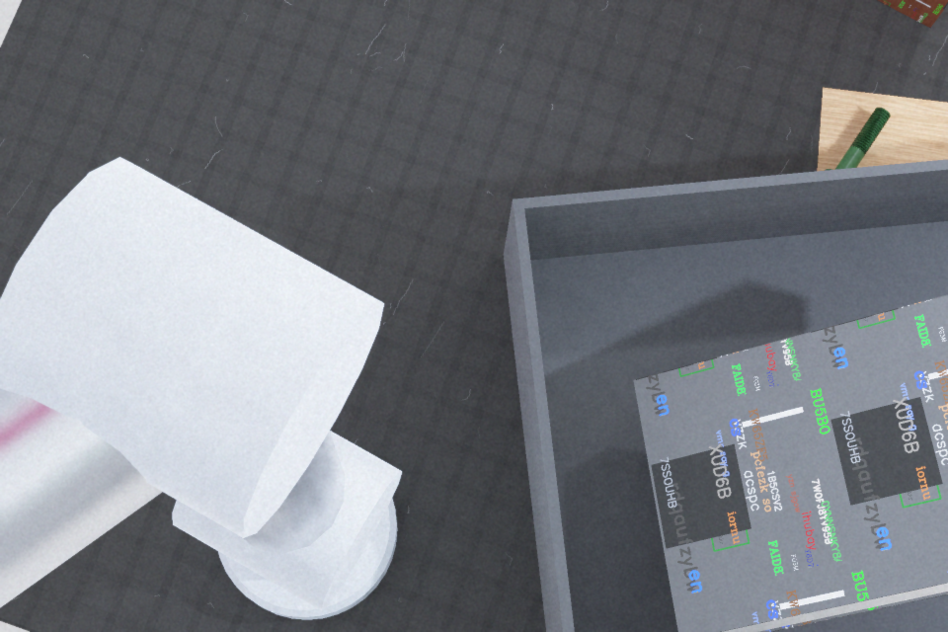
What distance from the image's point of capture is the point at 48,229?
47.3 cm

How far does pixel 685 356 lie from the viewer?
106.0 centimetres

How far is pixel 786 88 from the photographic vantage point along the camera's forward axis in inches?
43.75

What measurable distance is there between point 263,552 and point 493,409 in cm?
25.4

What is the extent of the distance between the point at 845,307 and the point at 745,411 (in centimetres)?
15.9

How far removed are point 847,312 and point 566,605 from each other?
1.008ft

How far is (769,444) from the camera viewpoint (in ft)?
3.09

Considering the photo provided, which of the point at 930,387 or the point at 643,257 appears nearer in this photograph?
the point at 930,387

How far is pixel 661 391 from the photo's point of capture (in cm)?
98.0

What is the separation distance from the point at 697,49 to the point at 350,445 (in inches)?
16.69

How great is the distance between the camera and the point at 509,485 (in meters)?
1.04

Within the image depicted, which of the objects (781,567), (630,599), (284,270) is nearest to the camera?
(284,270)

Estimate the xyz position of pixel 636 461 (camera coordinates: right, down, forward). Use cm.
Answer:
(10.6, 9.5, 104.2)

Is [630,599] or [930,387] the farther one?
[630,599]

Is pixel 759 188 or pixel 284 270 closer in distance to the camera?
pixel 284 270

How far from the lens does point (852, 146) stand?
3.562 feet

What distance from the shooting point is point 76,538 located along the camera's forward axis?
0.51m

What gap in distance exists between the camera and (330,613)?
0.99 m

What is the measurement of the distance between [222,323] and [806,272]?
67.8 cm

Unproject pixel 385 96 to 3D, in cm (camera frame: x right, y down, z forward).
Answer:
(-6.1, -15.1, 110.1)

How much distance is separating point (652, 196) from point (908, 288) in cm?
22.3

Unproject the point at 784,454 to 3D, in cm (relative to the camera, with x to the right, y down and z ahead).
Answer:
(18.1, 8.1, 93.5)

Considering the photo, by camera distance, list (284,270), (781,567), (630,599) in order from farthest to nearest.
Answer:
(630,599) → (781,567) → (284,270)
